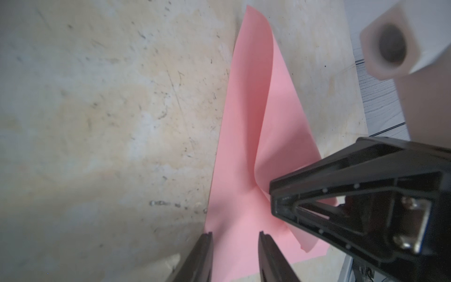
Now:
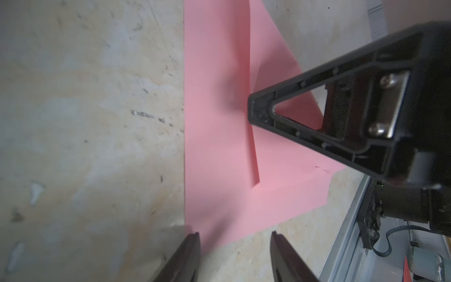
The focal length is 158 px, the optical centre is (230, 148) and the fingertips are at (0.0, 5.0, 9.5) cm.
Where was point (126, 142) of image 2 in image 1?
[141, 237]
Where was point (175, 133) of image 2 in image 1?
[190, 215]
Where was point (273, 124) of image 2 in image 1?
[296, 221]
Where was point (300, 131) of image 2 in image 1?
[323, 229]
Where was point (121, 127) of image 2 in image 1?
[137, 222]
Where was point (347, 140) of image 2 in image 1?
[369, 238]
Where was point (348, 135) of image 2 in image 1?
[371, 234]
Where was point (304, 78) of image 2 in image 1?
[325, 185]
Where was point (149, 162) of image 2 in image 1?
[162, 254]
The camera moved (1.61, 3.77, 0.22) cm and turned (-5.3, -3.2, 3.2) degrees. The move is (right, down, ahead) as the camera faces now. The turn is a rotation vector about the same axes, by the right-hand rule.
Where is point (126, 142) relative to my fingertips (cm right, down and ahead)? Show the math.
Same point in image 1: (141, 237)
Lens distortion: small, but non-square pixels can throw off triangulation
Depth by eye ≈ 7.9 cm
Right of the camera = (x − centre x) × depth / focal length = (126 − 230) × 7.9 / 158 = -5.2 cm
Down from the camera = (y − centre y) × depth / focal length = (142 − 148) × 7.9 / 158 = -0.3 cm
From the fingertips = (right, down, depth) − fingertips = (-5.2, -0.3, 7.9) − (0.0, 5.0, 9.5) = (-5.2, -5.3, -1.6) cm
Between the fingers? no
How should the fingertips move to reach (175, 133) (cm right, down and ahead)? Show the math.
Same point in image 1: (190, 215)
Lens distortion: small
Without the rotation = (190, 215) rotated by (5.3, 3.2, -3.2) degrees = (204, 199)
Disparity in y = 199 − 133 = 66 px
Pixels from centre = 199 − 148 = 51 px
Depth = (focal length × move down − pixels from centre × move ahead) / disparity = (158 × 3.77 − 51 × 0.22) / 66 = (595.66 − 11.22) / 66 = 584.44 / 66 = 8.9 cm
Right of the camera = (x − centre x) × depth / focal length = (175 − 230) × 8.9 / 158 = -3.1 cm
Down from the camera = (y − centre y) × depth / focal length = (133 − 148) × 8.9 / 158 = -0.8 cm
From the fingertips = (right, down, depth) − fingertips = (-3.1, -0.8, 8.9) − (0.0, 5.0, 9.5) = (-3.1, -5.8, -0.6) cm
Between the fingers? no
